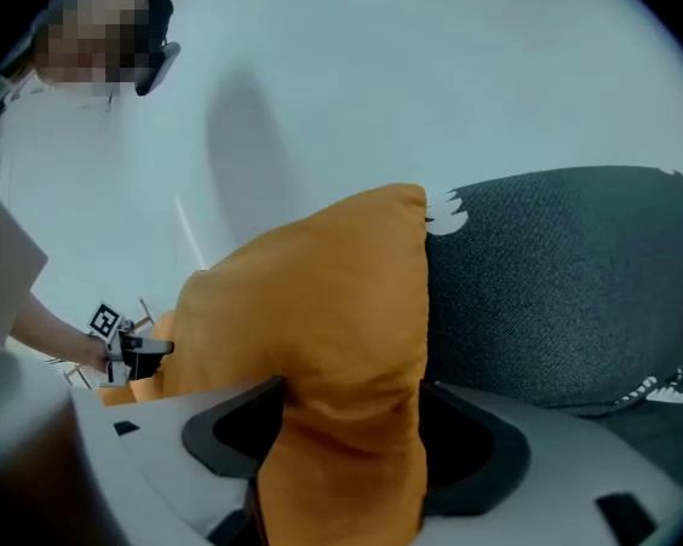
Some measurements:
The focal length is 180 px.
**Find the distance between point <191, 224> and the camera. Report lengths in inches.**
18.9 inches.

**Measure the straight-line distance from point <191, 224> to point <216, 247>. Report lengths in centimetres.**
My estimate is 14.6 centimetres.

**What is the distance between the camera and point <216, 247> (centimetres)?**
Around 45.9 centimetres.

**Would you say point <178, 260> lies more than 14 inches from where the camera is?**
yes

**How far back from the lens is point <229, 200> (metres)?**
0.380 metres from the camera.

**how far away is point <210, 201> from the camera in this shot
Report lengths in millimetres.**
It's about 406 millimetres away.

